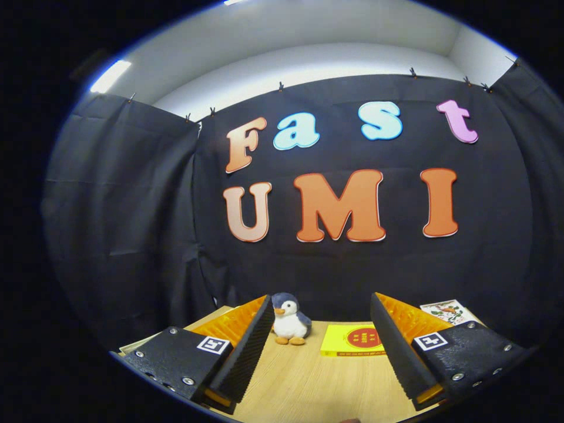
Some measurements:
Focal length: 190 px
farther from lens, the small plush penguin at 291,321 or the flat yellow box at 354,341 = The small plush penguin
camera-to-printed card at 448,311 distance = 0.359 metres
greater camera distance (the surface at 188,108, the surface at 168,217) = The surface at 188,108
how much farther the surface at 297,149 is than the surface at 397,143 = 0.211 metres
